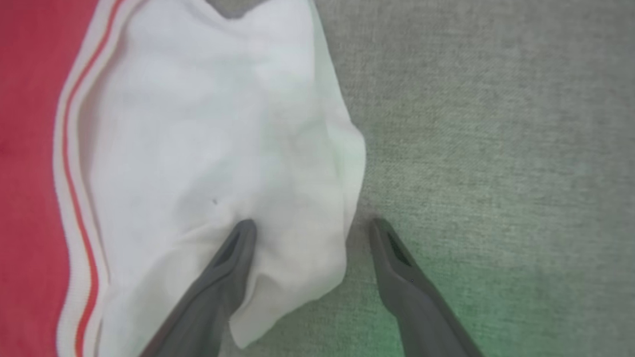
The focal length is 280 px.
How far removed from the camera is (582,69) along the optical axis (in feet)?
0.305

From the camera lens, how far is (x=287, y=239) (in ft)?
0.316

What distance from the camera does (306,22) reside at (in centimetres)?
9.6

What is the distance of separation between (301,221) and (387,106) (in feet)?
0.163

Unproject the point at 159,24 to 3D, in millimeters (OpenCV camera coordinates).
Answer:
(-59, -58, 102)

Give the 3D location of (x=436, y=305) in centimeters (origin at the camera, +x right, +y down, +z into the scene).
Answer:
(2.7, 2.9, 6.6)

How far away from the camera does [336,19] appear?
102 mm

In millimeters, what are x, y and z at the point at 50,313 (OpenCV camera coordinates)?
(-106, 54, 103)

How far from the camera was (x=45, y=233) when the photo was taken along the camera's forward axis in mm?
106

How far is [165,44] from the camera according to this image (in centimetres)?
10.2

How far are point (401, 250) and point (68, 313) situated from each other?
0.126 metres

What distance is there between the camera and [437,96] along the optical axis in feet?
0.321

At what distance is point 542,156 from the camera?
94 mm

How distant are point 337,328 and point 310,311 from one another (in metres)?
0.011

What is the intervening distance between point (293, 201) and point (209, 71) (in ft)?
0.183

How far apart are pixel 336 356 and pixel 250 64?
106 mm

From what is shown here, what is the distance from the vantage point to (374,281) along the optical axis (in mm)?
99
